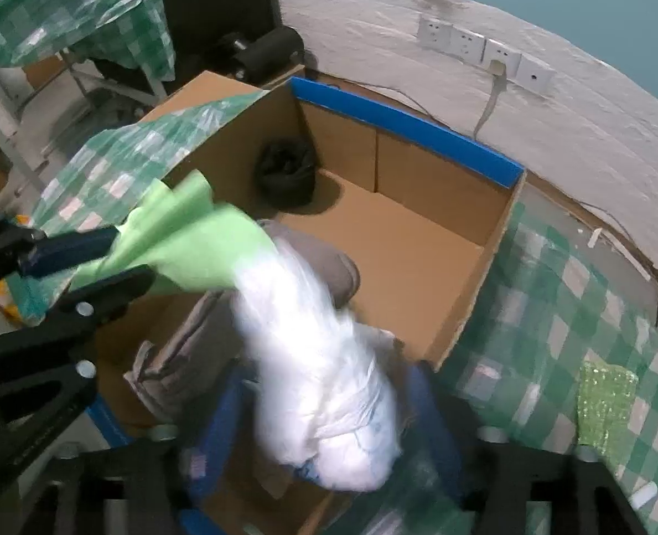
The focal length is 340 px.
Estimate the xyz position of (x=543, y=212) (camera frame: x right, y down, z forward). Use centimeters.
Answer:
(55.0, -14.7, 74.5)

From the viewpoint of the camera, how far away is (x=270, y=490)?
21.8 centimetres

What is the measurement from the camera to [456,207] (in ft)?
0.93

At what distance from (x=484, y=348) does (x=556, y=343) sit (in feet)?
0.24

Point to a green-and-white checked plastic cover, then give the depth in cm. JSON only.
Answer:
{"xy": [617, 310], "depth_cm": 24.6}

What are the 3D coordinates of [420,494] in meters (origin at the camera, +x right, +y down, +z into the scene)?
(0.068, 0.164, 0.202)

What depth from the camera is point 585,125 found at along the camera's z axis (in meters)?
0.55

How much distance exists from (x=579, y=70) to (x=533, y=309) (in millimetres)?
596

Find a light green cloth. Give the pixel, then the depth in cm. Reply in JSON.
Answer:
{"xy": [186, 244], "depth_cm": 15.3}

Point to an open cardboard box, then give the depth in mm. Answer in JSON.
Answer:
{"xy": [408, 127], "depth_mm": 251}

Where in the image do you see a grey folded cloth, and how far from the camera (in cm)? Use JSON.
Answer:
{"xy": [186, 349], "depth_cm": 22.6}

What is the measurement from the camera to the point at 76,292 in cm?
11.1

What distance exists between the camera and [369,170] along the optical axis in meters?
0.32

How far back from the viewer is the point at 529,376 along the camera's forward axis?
9.11 inches

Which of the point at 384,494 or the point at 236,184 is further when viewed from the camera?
the point at 236,184

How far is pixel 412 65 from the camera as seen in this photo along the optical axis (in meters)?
0.77

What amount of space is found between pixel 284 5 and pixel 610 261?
119.6 cm

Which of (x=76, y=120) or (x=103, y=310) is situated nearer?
(x=103, y=310)

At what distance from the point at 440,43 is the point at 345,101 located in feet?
2.02

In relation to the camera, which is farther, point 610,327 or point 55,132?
point 55,132

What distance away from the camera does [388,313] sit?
0.936 feet
